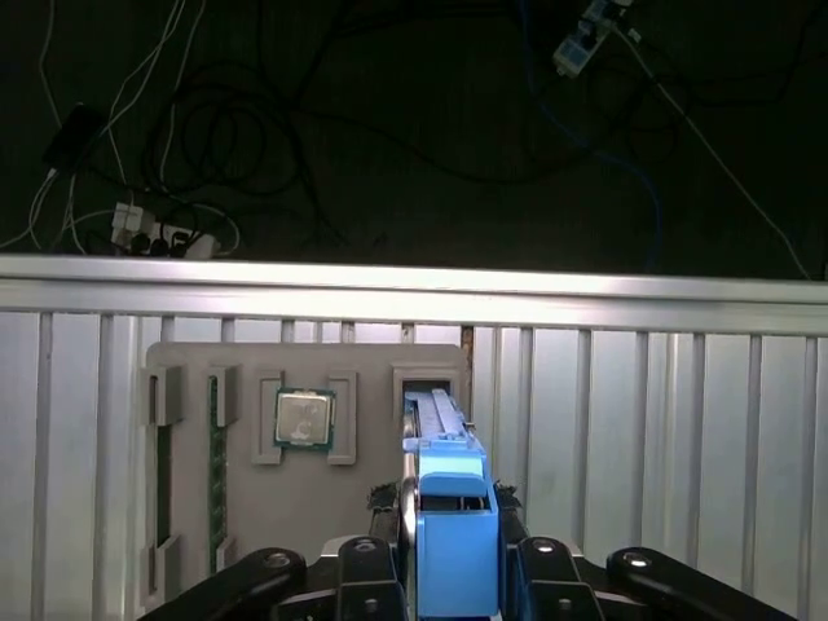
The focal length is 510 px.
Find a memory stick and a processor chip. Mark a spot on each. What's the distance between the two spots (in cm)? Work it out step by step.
Memory stick: at (216, 483), depth ≈ 31.1 cm
Processor chip: at (307, 419), depth ≈ 31.7 cm
Gap across the image ≈ 6.7 cm
Depth gap = 31.7 - 31.1 = 0.6 cm
Straight-line distance = √(gap across the image² + depth gap²) = √(6.7² + 0.6²) = 6.7 cm
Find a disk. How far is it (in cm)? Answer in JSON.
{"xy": [456, 545], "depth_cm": 12.8}
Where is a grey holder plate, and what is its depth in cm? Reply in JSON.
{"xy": [377, 356], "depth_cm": 33.1}
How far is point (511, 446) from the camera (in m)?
0.341
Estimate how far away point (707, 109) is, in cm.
117.1
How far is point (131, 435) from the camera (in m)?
0.333
